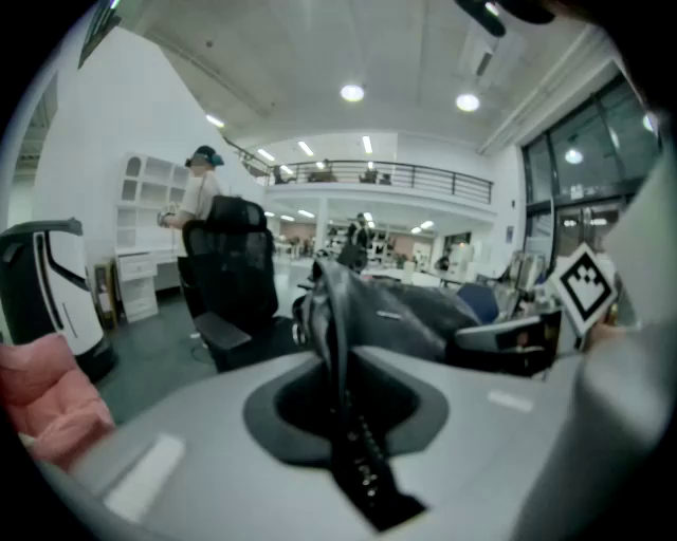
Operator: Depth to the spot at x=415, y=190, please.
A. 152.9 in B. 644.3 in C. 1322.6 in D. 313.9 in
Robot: A
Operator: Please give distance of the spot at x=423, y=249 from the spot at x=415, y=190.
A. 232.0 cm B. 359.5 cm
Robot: A
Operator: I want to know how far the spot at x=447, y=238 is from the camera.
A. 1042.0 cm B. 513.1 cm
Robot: B
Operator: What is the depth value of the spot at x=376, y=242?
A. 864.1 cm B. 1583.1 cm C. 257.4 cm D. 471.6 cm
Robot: D
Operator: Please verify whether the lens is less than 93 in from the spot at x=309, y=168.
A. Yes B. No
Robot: B
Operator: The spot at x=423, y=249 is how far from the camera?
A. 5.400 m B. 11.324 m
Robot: A
